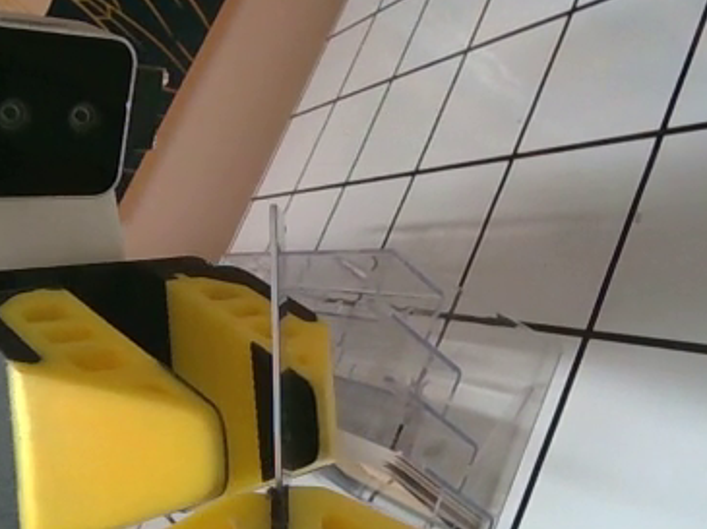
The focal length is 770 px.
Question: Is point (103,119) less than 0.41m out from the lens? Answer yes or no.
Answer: Yes.

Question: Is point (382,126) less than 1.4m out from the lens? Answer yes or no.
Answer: Yes.

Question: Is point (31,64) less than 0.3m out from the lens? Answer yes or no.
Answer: Yes.

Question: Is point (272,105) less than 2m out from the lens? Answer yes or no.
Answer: Yes.

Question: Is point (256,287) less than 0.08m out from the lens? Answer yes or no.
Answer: No.

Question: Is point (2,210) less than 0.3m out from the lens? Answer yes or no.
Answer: Yes.

